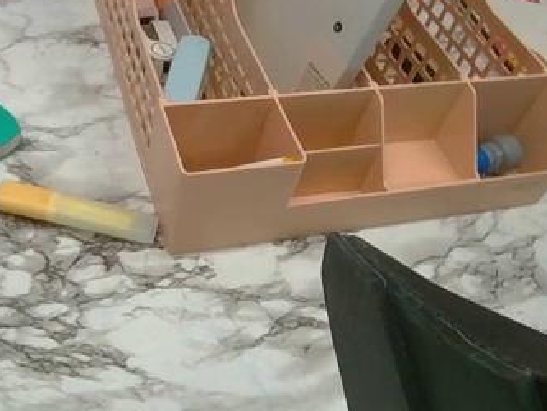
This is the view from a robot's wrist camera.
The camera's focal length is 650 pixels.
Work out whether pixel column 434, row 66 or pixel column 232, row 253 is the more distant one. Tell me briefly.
Pixel column 434, row 66.
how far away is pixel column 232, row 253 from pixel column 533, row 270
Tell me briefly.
23.5 cm
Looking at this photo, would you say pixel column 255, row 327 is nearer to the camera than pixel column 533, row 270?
yes
